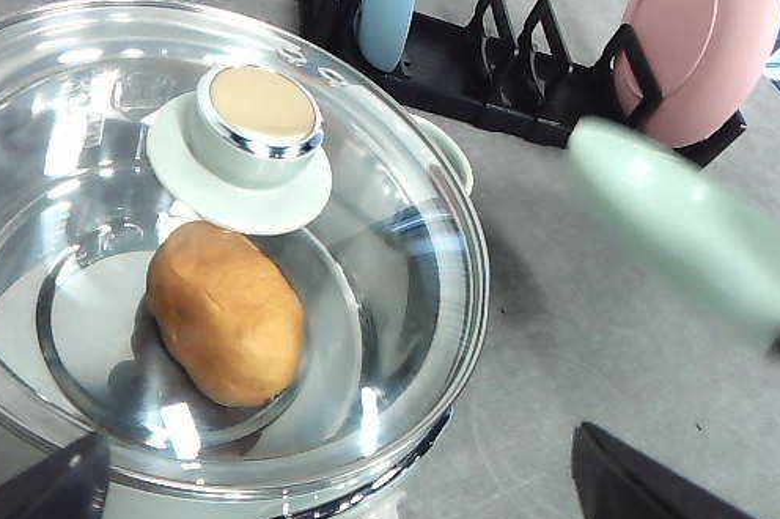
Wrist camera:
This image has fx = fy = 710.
(1) On screen, must the pink plate at 703,11 move down or up to reach the potato?
Solution: down
(2) Determine whether the potato must move left or right to become horizontally centred in the image.
Solution: right
(3) Is the potato narrow enough for gripper fingers that max out at 200 mm? True or false?
Solution: true
(4) The potato is fixed in place; which horizontal direction should the pink plate at 703,11 be shifted to reach it?
Solution: left
(5) Along the camera's depth axis, is the pink plate at 703,11 farther or closer than the potato?
Solution: farther
